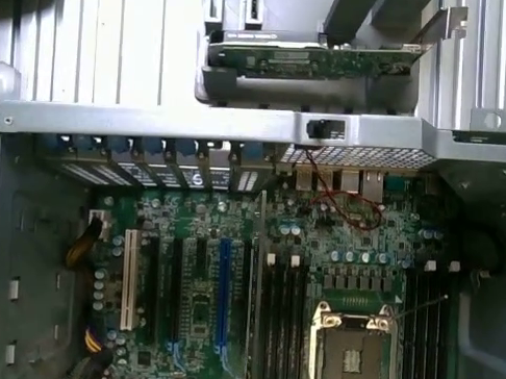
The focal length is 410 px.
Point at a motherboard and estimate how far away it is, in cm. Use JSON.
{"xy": [355, 338], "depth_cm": 36.0}
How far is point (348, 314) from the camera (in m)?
0.356
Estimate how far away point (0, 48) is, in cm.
38.9
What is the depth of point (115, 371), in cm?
36.3
